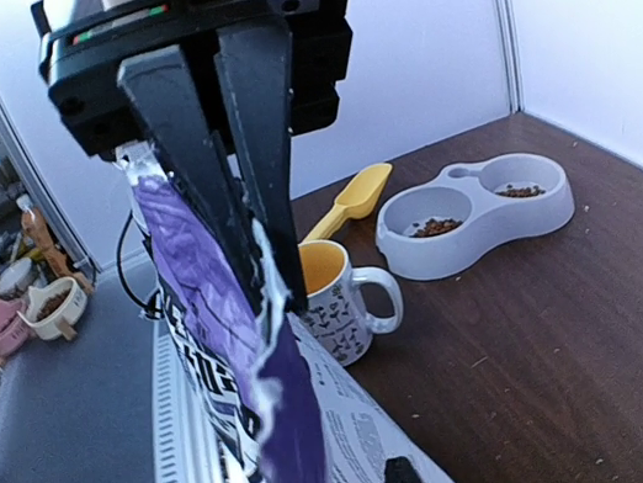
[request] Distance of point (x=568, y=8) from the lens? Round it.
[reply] 60 centimetres
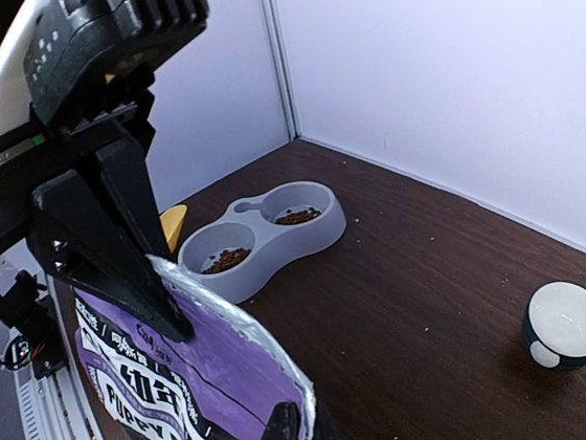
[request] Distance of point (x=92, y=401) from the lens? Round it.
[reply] 40 centimetres
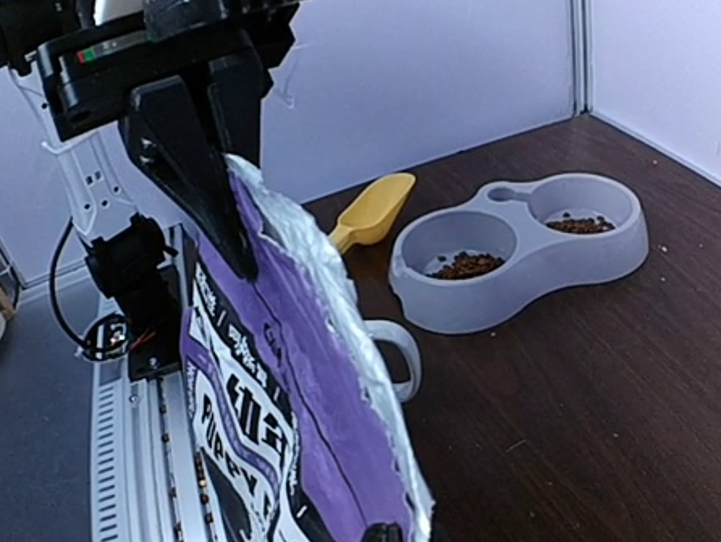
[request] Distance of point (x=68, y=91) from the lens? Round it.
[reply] 16 centimetres
